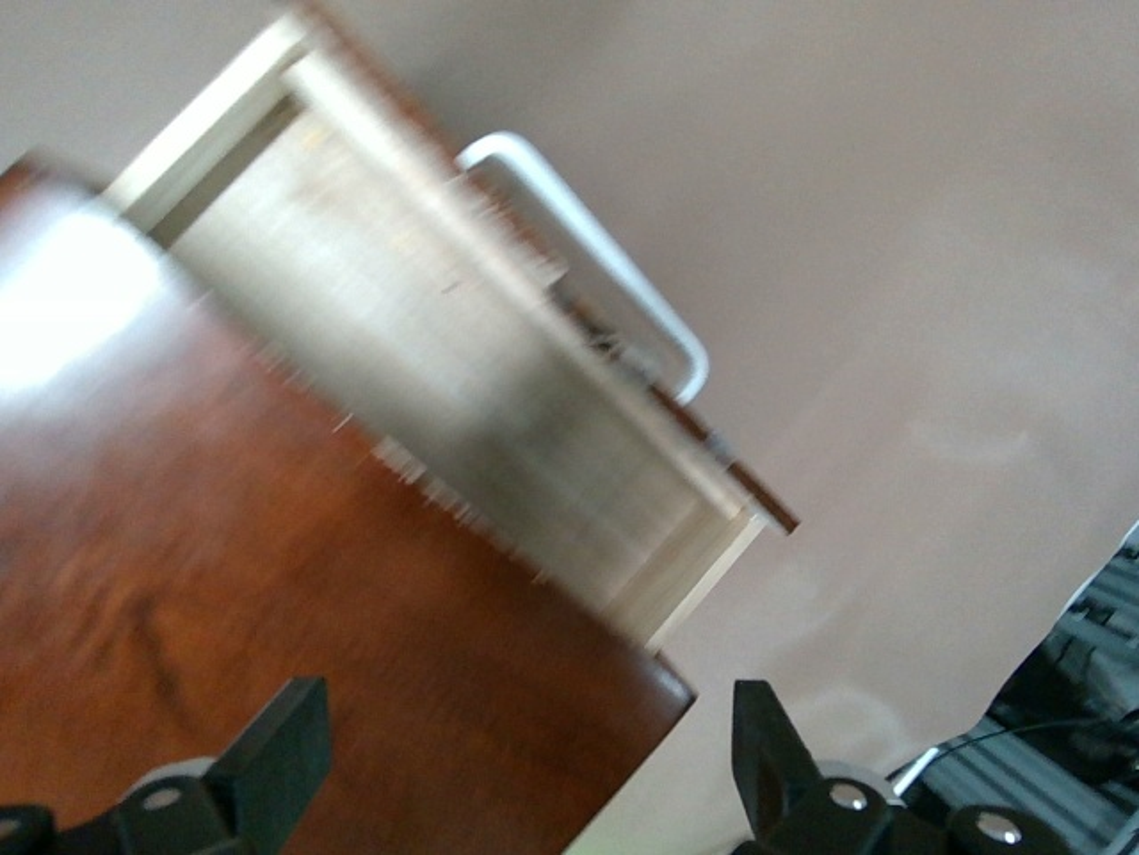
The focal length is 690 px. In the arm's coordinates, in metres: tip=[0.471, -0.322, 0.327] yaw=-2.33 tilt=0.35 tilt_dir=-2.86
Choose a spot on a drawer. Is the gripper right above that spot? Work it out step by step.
Drawer: pixel (444, 374)
Spot straight below the gripper: (454, 512)
Offset right in the picture ~ 0.011 m
Offset up in the picture ~ 0.041 m
Picture right, in the arm's axes = (cos(yaw), sin(yaw)) = (cos(-2.33), sin(-2.33)) = (-0.688, -0.725)
Picture up, in the arm's axes = (-sin(yaw), cos(yaw)) = (0.725, -0.688)
Move = offset right * picture right + offset up * picture up = 0.011 * (-0.688, -0.725) + 0.041 * (0.725, -0.688) = (0.022, -0.036) m
Target = tip + move = (0.471, -0.322) + (0.022, -0.036) = (0.493, -0.358) m
Length of the move = sqrt(0.022**2 + (-0.036)**2) = 0.042 m
Lined up (within 0.02 m)? 0.042 >= 0.02, so no
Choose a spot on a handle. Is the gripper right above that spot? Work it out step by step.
Handle: pixel (611, 255)
Spot straight below the gripper: (454, 512)
Offset right in the picture ~ 0.100 m
Offset up in the picture ~ 0.099 m
Picture right, in the arm's axes = (cos(yaw), sin(yaw)) = (cos(-2.33), sin(-2.33)) = (-0.688, -0.725)
Picture up, in the arm's axes = (-sin(yaw), cos(yaw)) = (0.725, -0.688)
Move = offset right * picture right + offset up * picture up = 0.100 * (-0.688, -0.725) + 0.099 * (0.725, -0.688) = (0.003, -0.141) m
Target = tip + move = (0.471, -0.322) + (0.003, -0.141) = (0.474, -0.463) m
Length of the move = sqrt(0.003**2 + (-0.141)**2) = 0.141 m
Lined up (within 0.02 m)? 0.141 >= 0.02, so no
